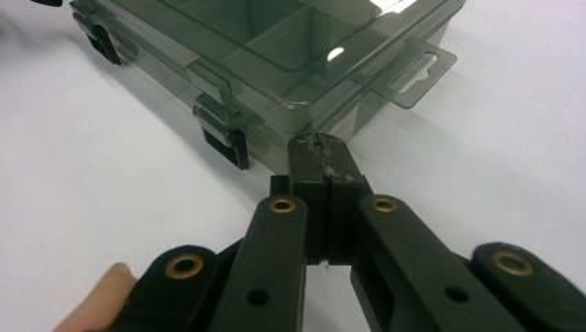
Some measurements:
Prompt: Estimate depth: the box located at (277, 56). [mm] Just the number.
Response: 125

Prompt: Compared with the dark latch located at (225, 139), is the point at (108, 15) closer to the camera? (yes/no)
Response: No

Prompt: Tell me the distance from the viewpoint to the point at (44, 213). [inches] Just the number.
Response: 5.3

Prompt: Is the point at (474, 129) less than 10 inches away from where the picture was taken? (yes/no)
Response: Yes

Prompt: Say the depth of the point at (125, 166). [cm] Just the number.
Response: 14.7

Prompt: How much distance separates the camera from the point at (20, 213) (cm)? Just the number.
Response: 13.4

